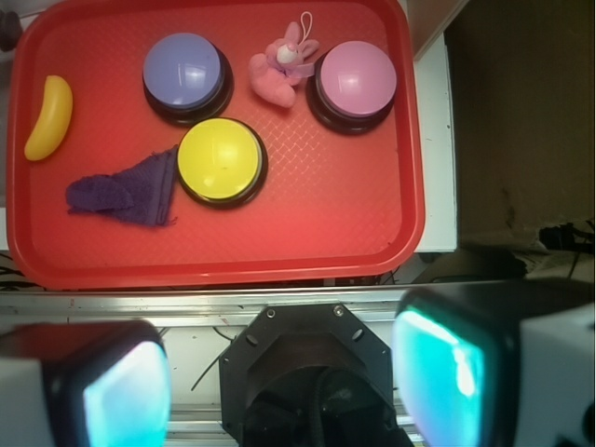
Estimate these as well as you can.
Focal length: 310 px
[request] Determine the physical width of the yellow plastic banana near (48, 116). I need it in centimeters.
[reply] The yellow plastic banana near (48, 116): about 2.8 centimeters.
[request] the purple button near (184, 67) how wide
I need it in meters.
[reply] Around 0.069 meters across.
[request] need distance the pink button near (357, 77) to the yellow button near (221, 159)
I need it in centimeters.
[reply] Around 14.0 centimeters, point to point.
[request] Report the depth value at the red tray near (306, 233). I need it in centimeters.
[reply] About 29.4 centimeters.
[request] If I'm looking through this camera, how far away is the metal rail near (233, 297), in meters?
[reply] About 0.276 meters from the camera.
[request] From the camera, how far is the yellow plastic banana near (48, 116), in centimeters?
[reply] Depth: 27.2 centimeters.
